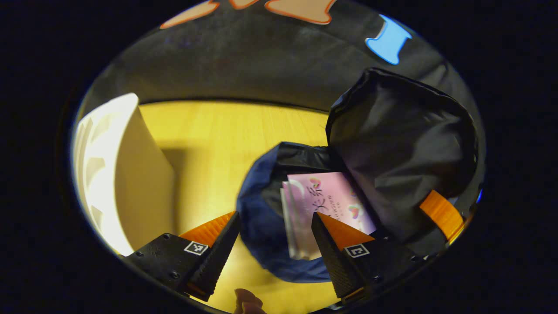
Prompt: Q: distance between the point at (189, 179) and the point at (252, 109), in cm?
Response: 29.9

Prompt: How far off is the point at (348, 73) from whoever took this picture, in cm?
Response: 29.8

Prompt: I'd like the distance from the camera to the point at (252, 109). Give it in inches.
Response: 16.4

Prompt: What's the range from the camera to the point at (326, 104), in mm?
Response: 431

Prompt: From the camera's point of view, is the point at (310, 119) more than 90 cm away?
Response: no

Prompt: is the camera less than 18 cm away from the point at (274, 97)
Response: no

